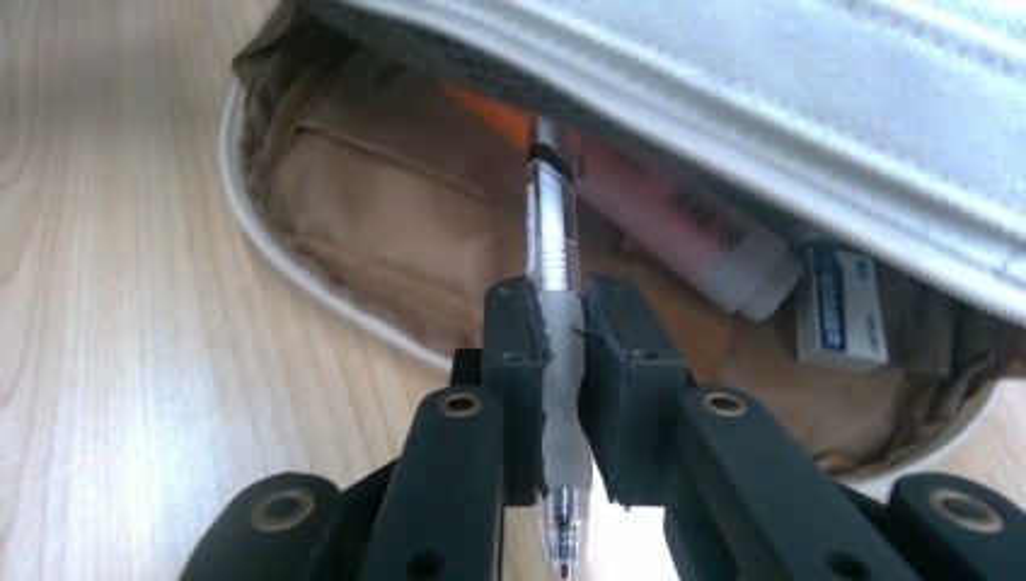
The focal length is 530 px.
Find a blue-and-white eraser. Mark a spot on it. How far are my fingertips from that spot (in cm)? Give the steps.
Where the fingertips would meet: at (553, 320), depth ≈ 11.2 cm
Blue-and-white eraser: at (843, 344), depth ≈ 13.1 cm
Forward = object depth − fingertip depth = 13.1 − 11.2 = 1.9 cm
Right of the fingertips ≈ 7.4 cm
Down from the fingertips ≈ 0.7 cm
Distance = √(forward² + right² + down²) = √(1.9² + 7.4² + 0.7²) = 7.7 cm
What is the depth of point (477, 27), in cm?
9.6
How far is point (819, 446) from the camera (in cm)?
13.3
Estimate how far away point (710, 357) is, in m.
0.14
